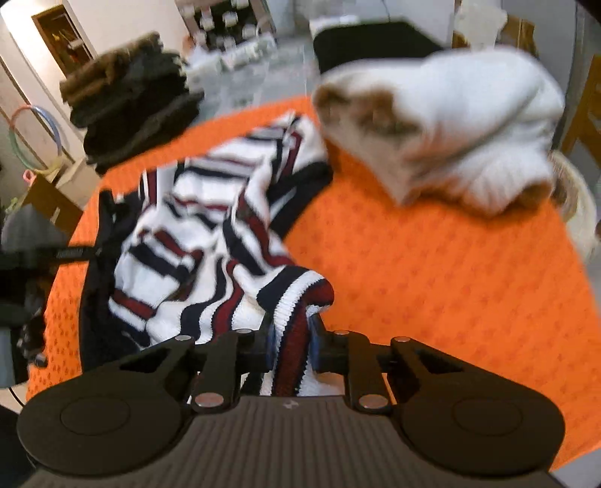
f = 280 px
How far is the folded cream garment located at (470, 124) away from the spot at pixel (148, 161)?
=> 55.3 cm
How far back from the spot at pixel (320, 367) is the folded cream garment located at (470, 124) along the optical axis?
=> 10.0 cm
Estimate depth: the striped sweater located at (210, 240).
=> 30.2 cm
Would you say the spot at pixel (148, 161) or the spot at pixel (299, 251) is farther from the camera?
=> The spot at pixel (148, 161)
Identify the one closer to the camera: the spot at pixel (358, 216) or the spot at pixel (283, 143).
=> The spot at pixel (358, 216)
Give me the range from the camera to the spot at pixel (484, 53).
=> 23.6 cm
